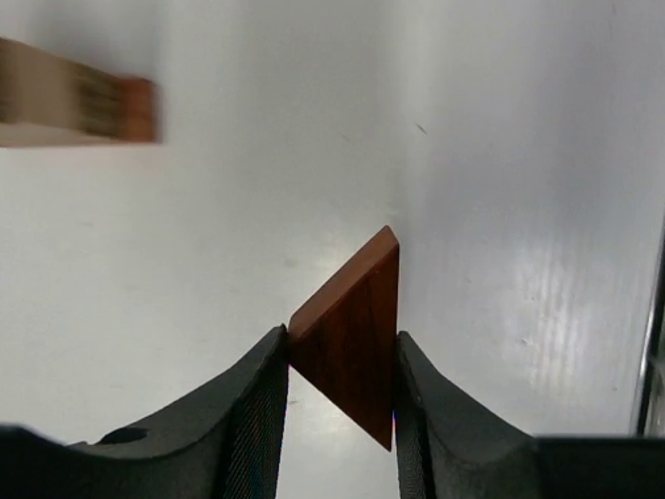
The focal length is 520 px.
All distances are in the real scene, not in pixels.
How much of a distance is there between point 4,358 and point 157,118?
17.1cm

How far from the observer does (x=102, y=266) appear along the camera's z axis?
0.943 ft

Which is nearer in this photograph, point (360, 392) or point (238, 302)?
point (360, 392)

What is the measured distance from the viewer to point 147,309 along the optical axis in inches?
11.18

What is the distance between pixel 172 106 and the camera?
26.8cm

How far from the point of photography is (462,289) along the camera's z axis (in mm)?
245

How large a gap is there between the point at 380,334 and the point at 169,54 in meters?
0.20

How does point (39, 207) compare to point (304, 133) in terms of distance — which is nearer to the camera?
point (304, 133)

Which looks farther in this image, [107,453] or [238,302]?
[238,302]

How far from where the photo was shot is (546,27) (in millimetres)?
226

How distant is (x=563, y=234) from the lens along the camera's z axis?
23.2 centimetres

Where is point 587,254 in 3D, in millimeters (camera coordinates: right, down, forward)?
(117, 2, 230)

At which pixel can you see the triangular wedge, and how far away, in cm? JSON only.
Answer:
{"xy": [353, 342], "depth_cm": 13.4}

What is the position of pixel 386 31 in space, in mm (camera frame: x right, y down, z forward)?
(25, -100, 241)

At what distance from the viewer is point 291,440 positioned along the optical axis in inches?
10.74

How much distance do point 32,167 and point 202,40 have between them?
0.389ft

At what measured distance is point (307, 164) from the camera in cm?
25.6

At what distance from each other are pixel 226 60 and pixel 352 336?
0.18 metres
